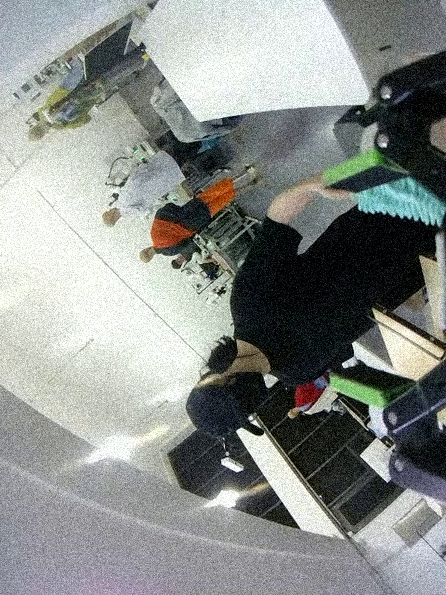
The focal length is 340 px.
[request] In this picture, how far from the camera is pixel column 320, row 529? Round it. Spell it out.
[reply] four hundred seventy-five centimetres
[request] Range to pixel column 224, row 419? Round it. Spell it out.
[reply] eighty-three centimetres
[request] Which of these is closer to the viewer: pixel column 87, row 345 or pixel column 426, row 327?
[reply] pixel column 426, row 327
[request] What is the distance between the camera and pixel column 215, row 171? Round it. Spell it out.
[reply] four hundred forty-two centimetres
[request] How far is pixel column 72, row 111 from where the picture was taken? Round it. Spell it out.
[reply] two hundred sixty-four centimetres
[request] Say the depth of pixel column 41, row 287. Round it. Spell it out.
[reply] four hundred ninety-two centimetres
